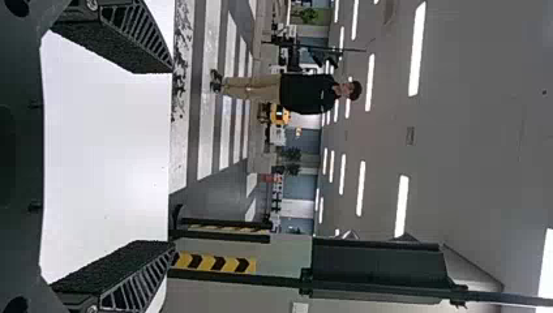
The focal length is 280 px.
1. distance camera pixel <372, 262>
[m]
1.52m
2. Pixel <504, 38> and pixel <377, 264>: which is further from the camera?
pixel <504, 38>
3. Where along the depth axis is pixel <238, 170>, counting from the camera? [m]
5.42m
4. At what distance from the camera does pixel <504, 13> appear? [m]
2.34m
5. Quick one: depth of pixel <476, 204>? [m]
2.52m
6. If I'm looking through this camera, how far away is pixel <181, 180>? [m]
2.66m
